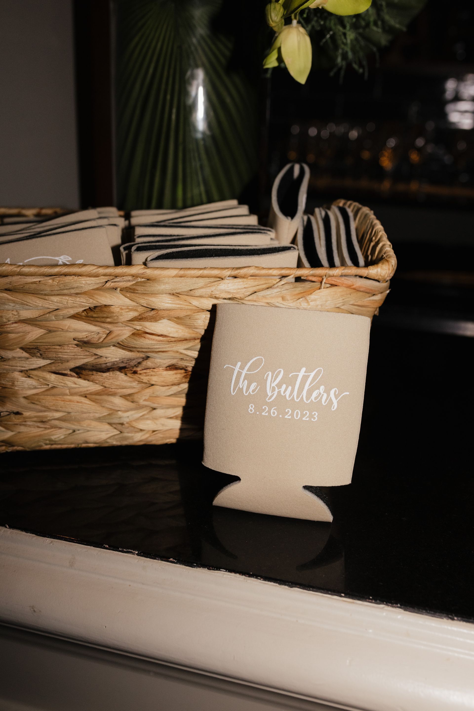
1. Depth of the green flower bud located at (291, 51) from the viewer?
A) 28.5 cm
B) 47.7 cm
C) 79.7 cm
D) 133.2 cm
B
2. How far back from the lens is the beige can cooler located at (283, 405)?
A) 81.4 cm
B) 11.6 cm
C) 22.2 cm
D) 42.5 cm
D
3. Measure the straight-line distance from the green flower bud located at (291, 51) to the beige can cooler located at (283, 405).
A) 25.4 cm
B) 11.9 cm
A
